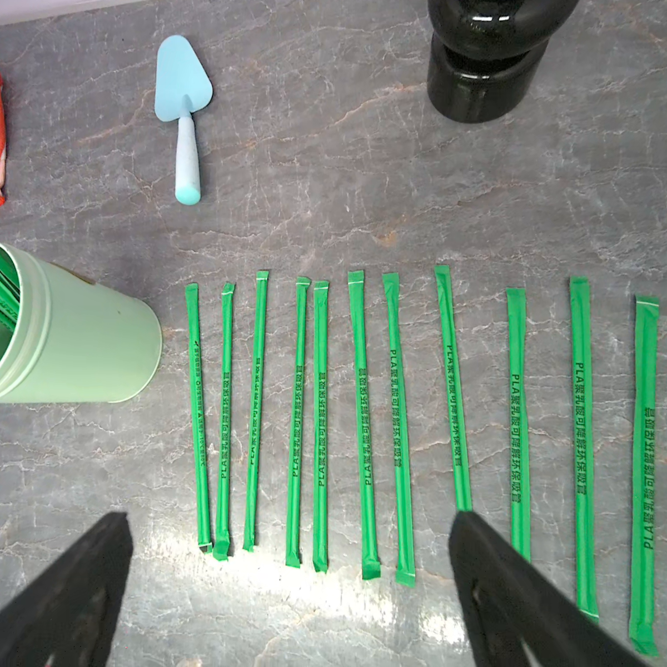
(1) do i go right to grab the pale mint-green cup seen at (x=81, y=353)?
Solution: nope
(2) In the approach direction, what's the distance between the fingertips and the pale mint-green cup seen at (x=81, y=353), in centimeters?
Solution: Approx. 19.5 cm.
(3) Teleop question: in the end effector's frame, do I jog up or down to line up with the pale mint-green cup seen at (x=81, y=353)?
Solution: Down.
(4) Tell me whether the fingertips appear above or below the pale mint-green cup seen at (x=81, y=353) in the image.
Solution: Below.
